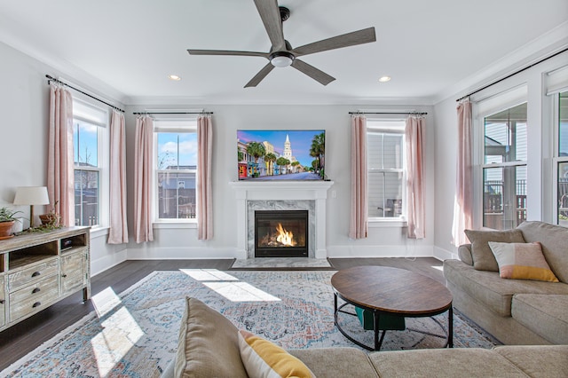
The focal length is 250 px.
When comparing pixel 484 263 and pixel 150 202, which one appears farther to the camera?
pixel 150 202

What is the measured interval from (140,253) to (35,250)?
6.22 feet

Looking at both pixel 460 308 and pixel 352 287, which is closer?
pixel 352 287

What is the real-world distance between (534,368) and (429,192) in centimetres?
374

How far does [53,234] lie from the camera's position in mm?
2441

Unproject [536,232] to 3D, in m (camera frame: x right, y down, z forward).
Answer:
(2.39, 0.41, 2.40)

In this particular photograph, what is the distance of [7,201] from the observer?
253 centimetres

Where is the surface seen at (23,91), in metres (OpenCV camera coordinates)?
(-2.76, -1.03, 2.69)

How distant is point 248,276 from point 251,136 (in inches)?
88.4

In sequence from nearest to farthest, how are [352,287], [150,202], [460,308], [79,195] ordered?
[352,287] < [460,308] < [79,195] < [150,202]

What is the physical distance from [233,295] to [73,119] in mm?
3103

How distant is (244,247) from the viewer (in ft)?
14.1

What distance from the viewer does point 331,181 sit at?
14.0 feet

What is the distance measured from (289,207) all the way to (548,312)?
322 cm

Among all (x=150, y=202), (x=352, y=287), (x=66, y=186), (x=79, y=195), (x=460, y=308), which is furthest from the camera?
(x=150, y=202)

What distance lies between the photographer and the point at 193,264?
13.2 feet

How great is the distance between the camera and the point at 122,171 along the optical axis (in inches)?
161

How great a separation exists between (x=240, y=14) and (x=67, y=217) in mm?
2984

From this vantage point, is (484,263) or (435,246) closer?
(484,263)

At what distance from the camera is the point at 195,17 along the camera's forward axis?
225cm

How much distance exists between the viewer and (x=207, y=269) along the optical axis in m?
3.81

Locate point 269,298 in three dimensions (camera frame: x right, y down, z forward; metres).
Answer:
(-0.16, 1.21, 2.81)

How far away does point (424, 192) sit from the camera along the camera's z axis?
4328 millimetres
